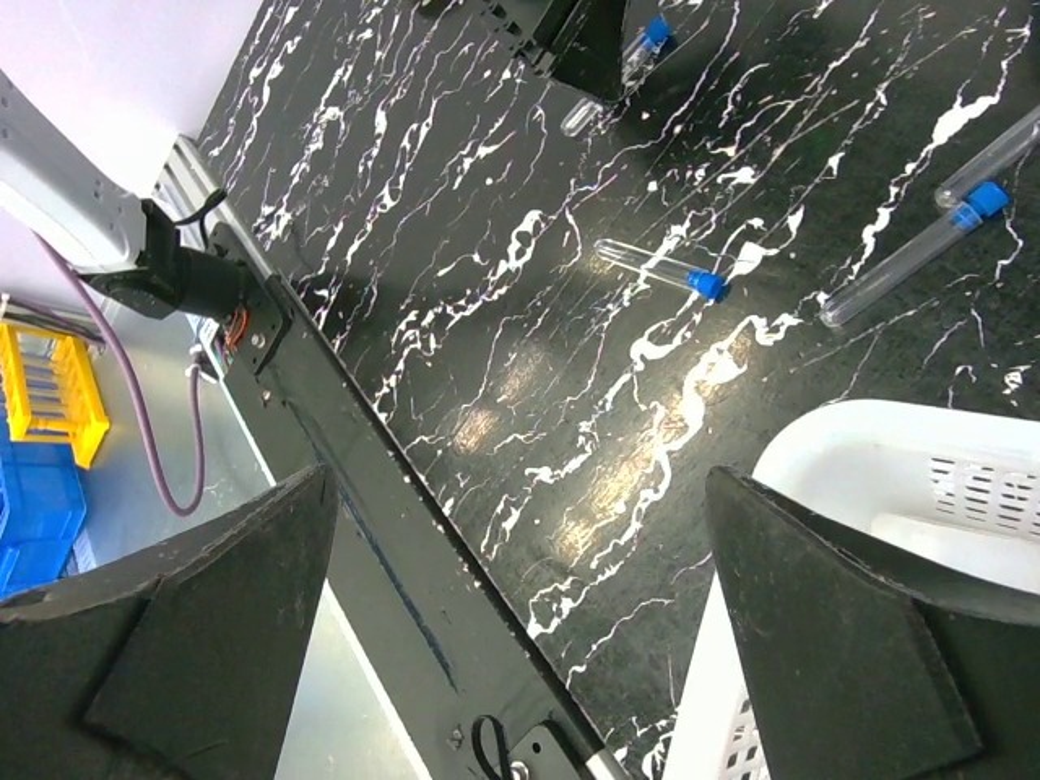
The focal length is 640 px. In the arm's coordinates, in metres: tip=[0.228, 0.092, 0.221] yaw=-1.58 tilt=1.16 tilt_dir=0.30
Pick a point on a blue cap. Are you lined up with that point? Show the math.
Blue cap: pixel (706, 283)
Where the gripper would land, going straight down: (767, 500)
Gap right in the picture ≈ -0.020 m
Gap up in the picture ≈ 0.117 m
Picture right, in the arm's axes = (cos(yaw), sin(yaw)) = (cos(-1.58), sin(-1.58)) = (-0.009, -1.000)
Picture up, in the arm's axes = (-sin(yaw), cos(yaw)) = (1.000, -0.009)
Move = gap right × picture right + gap up × picture up = -0.020 × (-0.009, -1.000) + 0.117 × (1.000, -0.009) = (0.117, 0.019) m
New position = tip + move = (0.228, 0.092) + (0.117, 0.019) = (0.345, 0.111) m
Distance to move = √(0.117² + 0.019²) = 0.119 m
Lined up (within 0.02 m)? 0.119 ≥ 0.02, so no
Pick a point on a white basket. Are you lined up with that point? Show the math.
White basket: pixel (940, 483)
Where the gripper would land, going straight down: (767, 500)
Gap right in the picture ≈ 0.078 m
Gap up in the picture ≈ 0.002 m
Picture right, in the arm's axes = (cos(yaw), sin(yaw)) = (cos(-1.58), sin(-1.58)) = (-0.009, -1.000)
Picture up, in the arm's axes = (-sin(yaw), cos(yaw)) = (1.000, -0.009)
Move = gap right × picture right + gap up × picture up = 0.078 × (-0.009, -1.000) + 0.002 × (1.000, -0.009) = (0.001, -0.078) m
New position = tip + move = (0.228, 0.092) + (0.001, -0.078) = (0.229, 0.014) m
Distance to move = √(0.001² + (-0.078)²) = 0.078 m
Lined up (within 0.02 m)? 0.078 ≥ 0.02, so no
